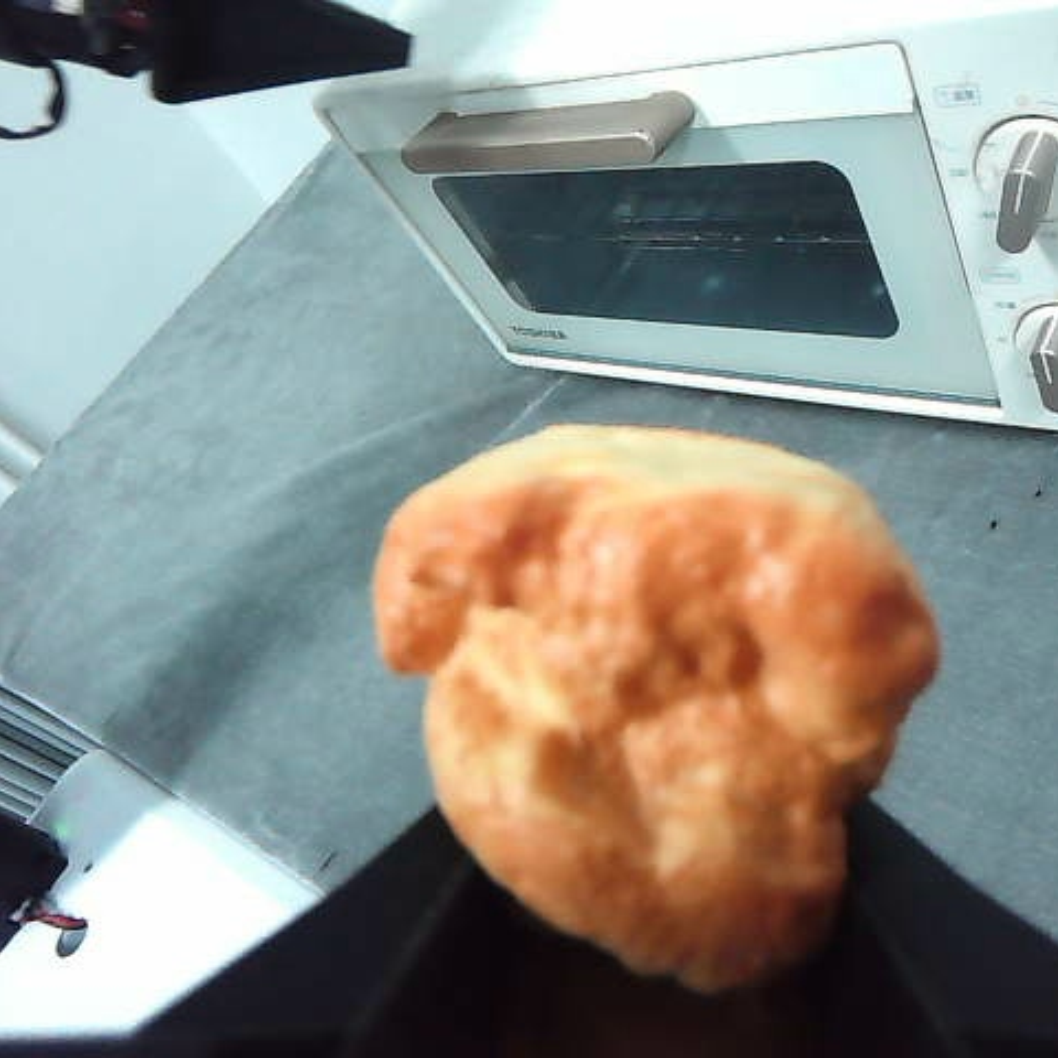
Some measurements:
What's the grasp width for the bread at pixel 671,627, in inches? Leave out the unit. 1.9
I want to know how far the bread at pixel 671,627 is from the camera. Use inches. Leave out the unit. 3.2
